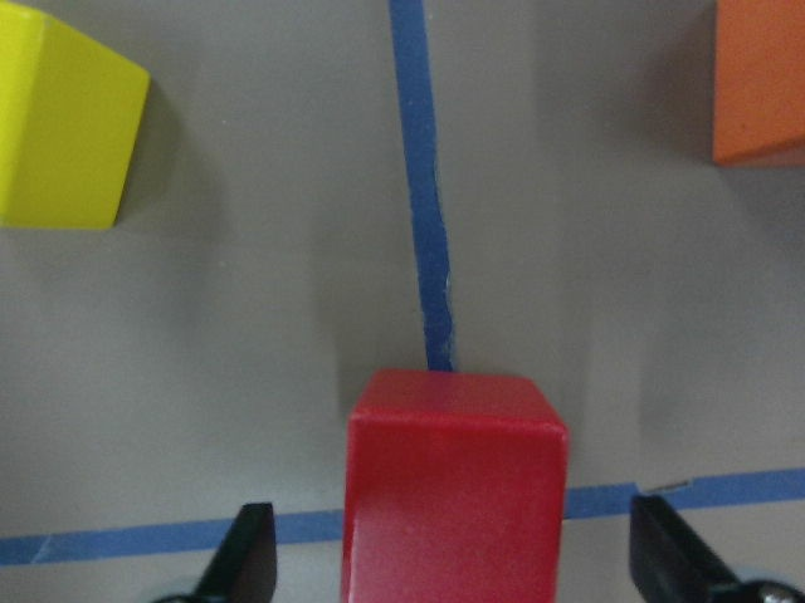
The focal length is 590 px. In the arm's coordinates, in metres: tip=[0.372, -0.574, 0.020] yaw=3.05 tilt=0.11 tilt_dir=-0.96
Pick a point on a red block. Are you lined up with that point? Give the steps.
Red block: pixel (457, 464)
Spot straight below the gripper: (448, 511)
Gap right in the image ~ 0.003 m
Gap up in the image ~ 0.022 m
Image right, in the arm's axes = (cos(yaw), sin(yaw)) = (cos(3.05), sin(3.05)) = (-0.996, 0.091)
Image up, in the arm's axes = (-sin(yaw), cos(yaw)) = (-0.091, -0.996)
Move = gap right * image right + gap up * image up = 0.003 * (-0.996, 0.091) + 0.022 * (-0.091, -0.996) = (-0.005, -0.022) m
Goal = tip + move = (0.372, -0.574) + (-0.005, -0.022) = (0.367, -0.596) m
Distance to move = sqrt((-0.005)**2 + (-0.022)**2) = 0.023 m
Lined up (within 0.02 m)? 0.023 >= 0.02, so no
